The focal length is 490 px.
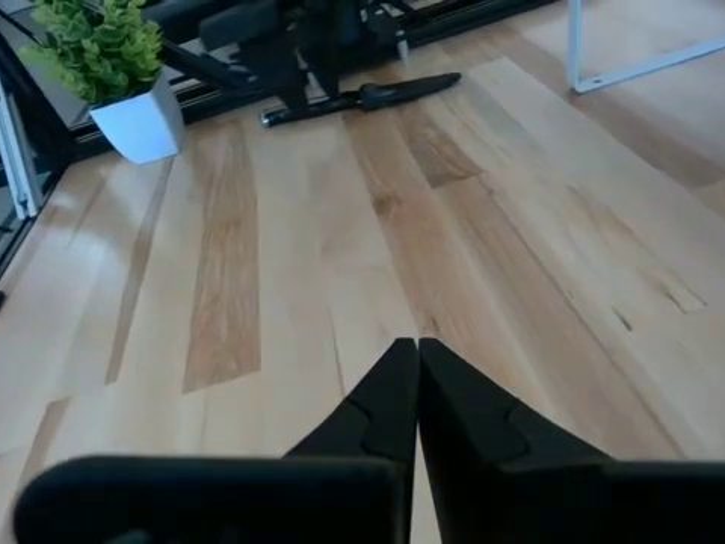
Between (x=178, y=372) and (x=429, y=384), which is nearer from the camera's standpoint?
(x=429, y=384)

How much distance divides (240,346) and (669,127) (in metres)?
0.316

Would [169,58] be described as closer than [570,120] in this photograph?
No

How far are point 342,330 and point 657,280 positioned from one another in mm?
163

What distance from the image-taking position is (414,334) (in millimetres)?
256

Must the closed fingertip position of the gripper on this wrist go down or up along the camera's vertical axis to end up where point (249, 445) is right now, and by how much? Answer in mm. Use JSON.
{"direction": "down", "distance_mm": 62}

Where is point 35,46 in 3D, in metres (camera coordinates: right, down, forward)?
(-0.298, -0.206, 0.452)

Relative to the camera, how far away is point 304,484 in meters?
0.035

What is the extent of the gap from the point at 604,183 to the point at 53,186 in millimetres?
544

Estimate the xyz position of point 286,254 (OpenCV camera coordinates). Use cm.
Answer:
(-5.2, -1.2, 33.7)

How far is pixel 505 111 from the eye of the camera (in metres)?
0.405

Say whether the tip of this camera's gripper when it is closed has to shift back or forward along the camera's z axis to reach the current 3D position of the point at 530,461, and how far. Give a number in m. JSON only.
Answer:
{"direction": "back", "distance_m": 0.052}

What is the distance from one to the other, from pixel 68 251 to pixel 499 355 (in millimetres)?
374

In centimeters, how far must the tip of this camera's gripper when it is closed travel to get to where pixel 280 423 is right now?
14.8

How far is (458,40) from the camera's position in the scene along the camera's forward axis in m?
0.549

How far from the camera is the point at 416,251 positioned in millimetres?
304

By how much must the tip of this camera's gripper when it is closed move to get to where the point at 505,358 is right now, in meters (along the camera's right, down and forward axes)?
(0.055, 0.022, 0.121)

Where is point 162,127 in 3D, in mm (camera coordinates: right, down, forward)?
(-200, -144, 495)

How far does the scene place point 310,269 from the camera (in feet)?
1.046

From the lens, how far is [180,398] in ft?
0.873

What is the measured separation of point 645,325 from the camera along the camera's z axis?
223 mm

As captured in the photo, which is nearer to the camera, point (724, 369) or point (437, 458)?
point (437, 458)

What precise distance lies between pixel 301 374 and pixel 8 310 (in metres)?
0.270

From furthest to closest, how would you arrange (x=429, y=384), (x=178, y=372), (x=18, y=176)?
(x=18, y=176), (x=178, y=372), (x=429, y=384)

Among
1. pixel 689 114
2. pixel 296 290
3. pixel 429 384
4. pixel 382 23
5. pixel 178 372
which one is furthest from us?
pixel 382 23

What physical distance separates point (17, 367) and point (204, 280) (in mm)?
131

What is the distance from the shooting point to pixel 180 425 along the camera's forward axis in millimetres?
252
